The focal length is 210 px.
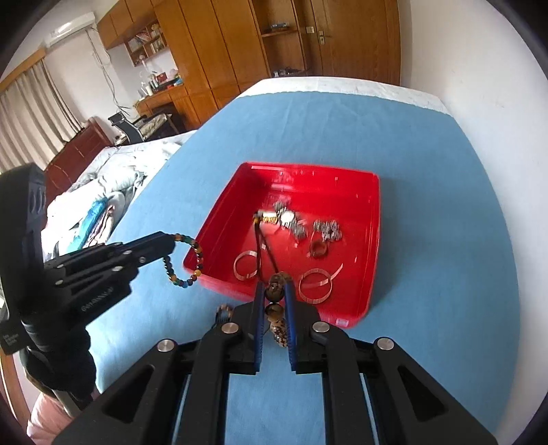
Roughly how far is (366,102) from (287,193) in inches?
22.02

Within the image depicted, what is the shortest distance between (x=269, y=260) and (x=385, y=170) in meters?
0.320

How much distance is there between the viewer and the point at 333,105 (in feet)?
2.042

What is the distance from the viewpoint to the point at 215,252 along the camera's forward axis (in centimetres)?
35.3

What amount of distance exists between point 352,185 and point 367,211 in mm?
54

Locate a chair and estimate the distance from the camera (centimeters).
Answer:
(128, 131), 178.9 centimeters

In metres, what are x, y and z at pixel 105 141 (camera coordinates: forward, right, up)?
(2.002, -2.345, 1.282)

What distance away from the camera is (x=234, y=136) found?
0.597 metres

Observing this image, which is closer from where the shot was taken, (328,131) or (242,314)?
(242,314)

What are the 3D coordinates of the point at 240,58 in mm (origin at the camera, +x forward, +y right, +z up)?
(1576, -348, 1793)

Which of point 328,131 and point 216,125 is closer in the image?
point 328,131

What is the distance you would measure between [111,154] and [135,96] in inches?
50.15

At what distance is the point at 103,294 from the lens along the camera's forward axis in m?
0.089

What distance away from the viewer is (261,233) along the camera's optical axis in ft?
1.193

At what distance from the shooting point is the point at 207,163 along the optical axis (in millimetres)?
535

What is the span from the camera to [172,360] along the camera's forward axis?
0.057 meters

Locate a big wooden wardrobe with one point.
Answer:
(219, 44)

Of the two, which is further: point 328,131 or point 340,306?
point 328,131

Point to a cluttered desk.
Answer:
(160,94)

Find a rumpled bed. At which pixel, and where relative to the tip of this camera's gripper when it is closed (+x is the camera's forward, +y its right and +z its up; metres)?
(113, 178), offset (0.993, -1.136, 0.428)

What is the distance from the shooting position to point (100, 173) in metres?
1.659
